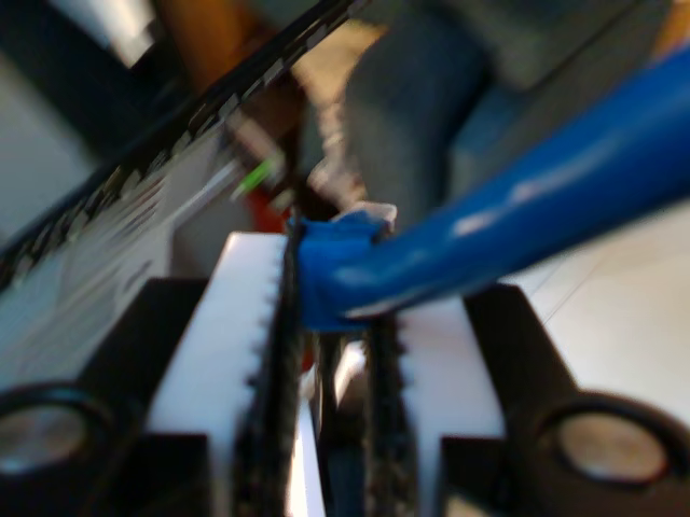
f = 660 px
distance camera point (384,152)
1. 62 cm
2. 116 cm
2
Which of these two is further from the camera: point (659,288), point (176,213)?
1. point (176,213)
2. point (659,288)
1
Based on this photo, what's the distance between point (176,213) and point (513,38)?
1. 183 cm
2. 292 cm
1
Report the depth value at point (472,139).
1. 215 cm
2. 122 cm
2
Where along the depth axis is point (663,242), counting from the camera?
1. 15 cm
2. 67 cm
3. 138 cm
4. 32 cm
3
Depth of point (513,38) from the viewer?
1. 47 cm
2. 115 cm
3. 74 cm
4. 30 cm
2
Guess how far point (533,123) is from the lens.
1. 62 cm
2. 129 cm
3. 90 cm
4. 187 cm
2
